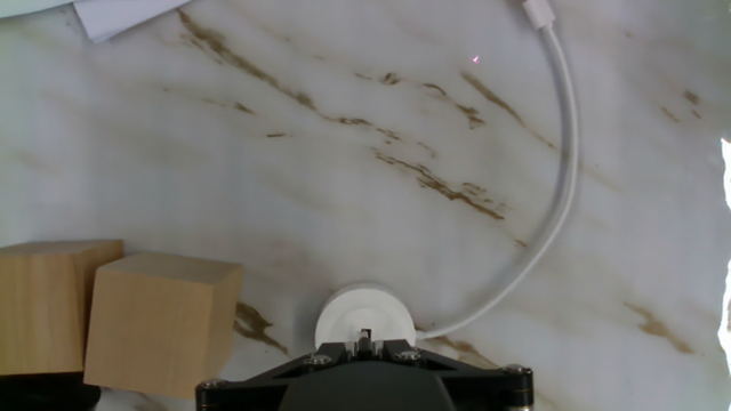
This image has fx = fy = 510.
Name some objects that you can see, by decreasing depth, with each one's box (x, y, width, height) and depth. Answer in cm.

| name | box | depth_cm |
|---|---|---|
| white round charging puck | [315, 283, 101, 65] | 28.7 |
| light wooden block | [85, 252, 157, 146] | 24.7 |
| light wooden block | [0, 241, 123, 133] | 24.5 |

